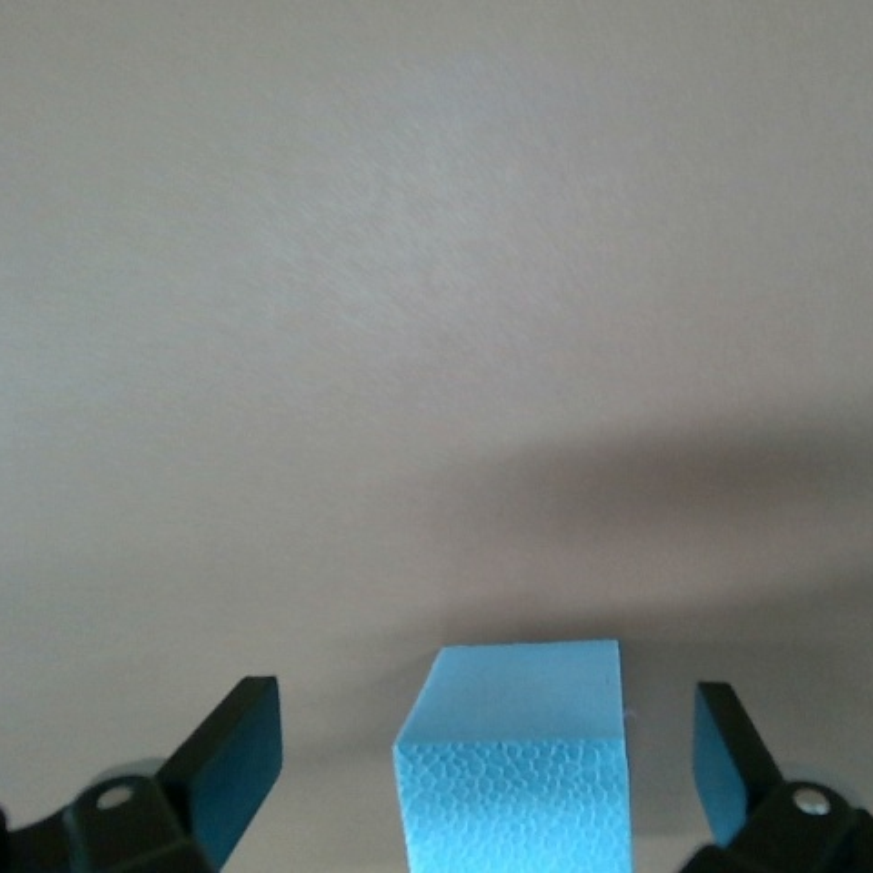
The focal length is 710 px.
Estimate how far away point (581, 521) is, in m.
0.231
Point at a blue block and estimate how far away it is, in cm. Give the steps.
Position in the image: (508, 750)
Edge pixels: (395, 765), (624, 756)
Size in the image = sqrt((624 - 395)**2 + (765 - 756)**2) = 229 px
Actual size ~ 5.6 cm
Depth = focal length * actual size / size in the image = 710 * 5.6 / 229 = 17.4 cm
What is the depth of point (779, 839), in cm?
9.6
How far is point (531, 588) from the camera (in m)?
0.235
